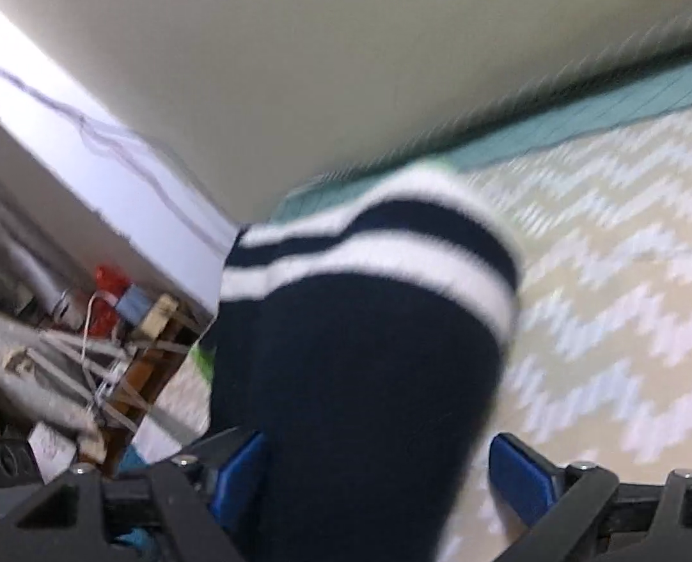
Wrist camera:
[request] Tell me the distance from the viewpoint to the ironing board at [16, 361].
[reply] 24.4in
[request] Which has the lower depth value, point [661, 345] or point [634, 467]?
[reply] Point [634, 467]
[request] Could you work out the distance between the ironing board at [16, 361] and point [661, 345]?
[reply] 32.1in
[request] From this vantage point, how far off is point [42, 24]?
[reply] 23.2in
